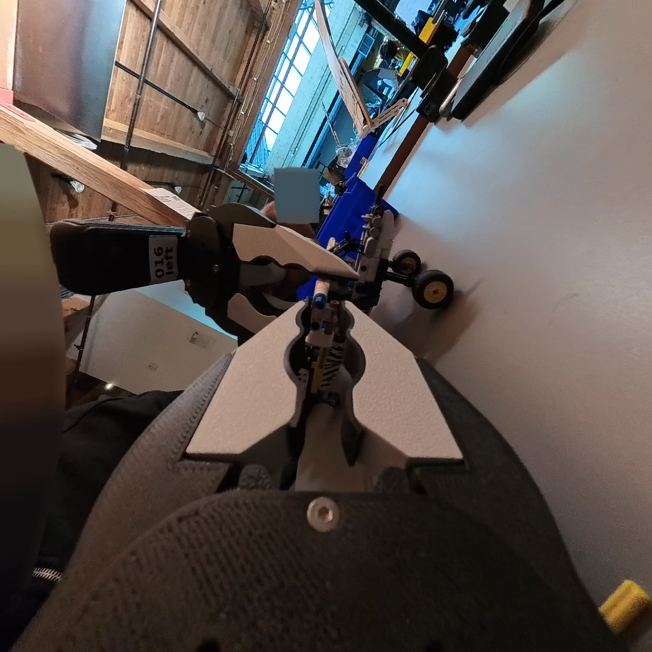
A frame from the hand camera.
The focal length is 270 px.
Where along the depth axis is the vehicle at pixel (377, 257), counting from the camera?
About 22.9 cm
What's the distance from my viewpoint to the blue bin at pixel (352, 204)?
About 47.3 cm
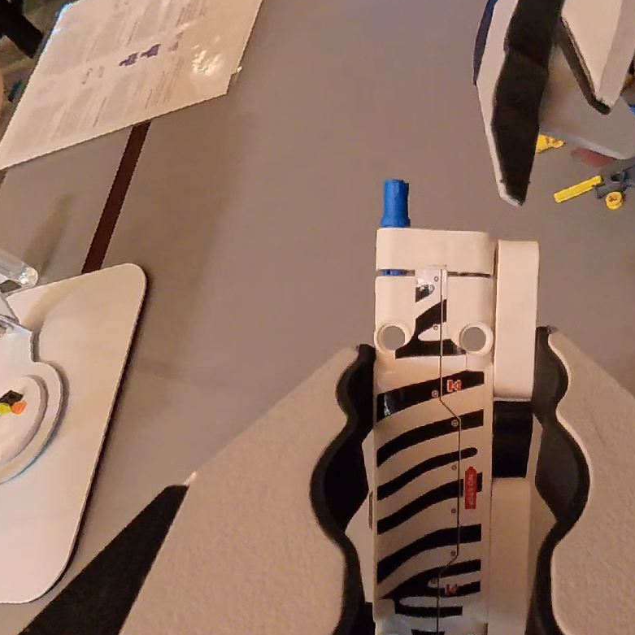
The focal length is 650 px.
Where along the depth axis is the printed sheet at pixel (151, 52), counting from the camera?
About 64.0 cm
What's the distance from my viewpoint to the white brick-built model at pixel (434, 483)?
About 12.0 cm
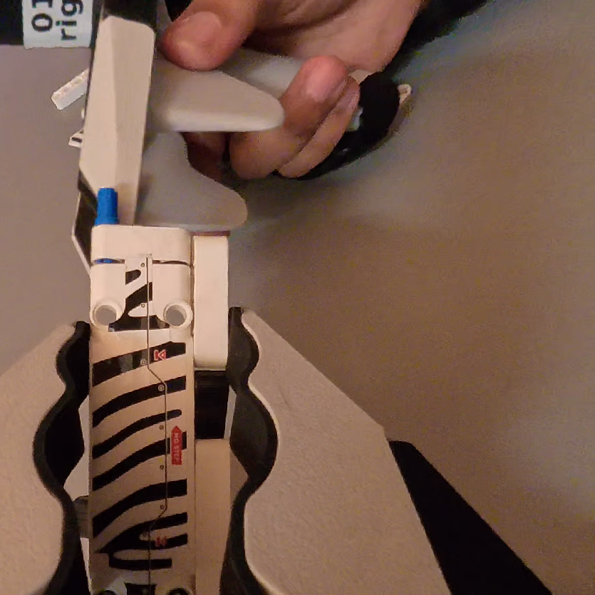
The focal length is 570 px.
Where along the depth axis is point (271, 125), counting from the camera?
About 18.7 cm
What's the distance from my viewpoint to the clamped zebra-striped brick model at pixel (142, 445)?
About 11.7 cm
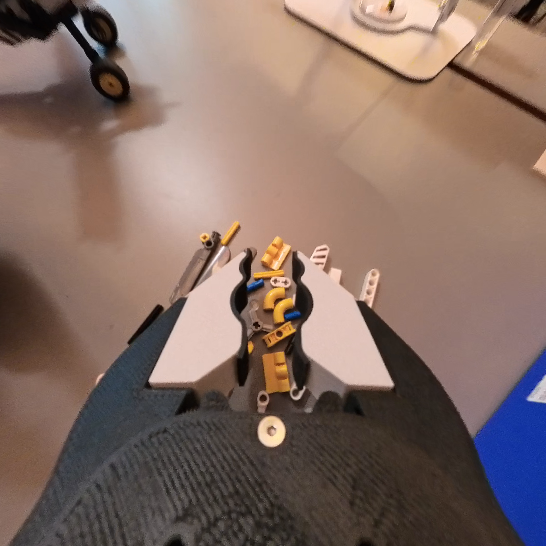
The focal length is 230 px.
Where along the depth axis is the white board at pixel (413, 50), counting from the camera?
About 28.1 cm
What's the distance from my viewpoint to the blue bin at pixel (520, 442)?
About 12.3 cm
